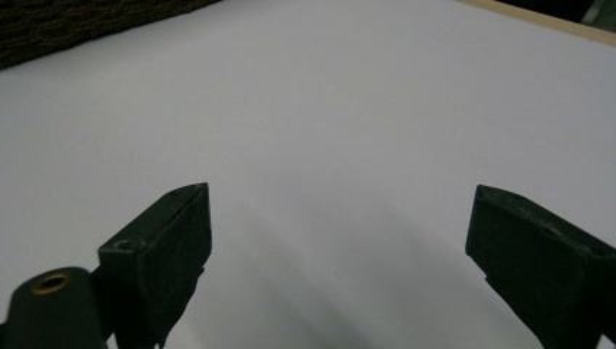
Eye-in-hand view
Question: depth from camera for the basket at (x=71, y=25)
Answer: The camera is separated from the basket at (x=71, y=25) by 295 millimetres.

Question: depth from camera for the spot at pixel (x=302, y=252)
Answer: The camera is separated from the spot at pixel (x=302, y=252) by 169 millimetres.

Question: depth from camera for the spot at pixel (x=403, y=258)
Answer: The camera is separated from the spot at pixel (x=403, y=258) by 166 millimetres.

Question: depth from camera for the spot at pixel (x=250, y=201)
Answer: The camera is separated from the spot at pixel (x=250, y=201) by 190 millimetres.

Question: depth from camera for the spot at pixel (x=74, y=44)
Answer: The camera is separated from the spot at pixel (x=74, y=44) by 307 millimetres.

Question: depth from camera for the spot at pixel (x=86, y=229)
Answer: The camera is separated from the spot at pixel (x=86, y=229) by 179 millimetres.

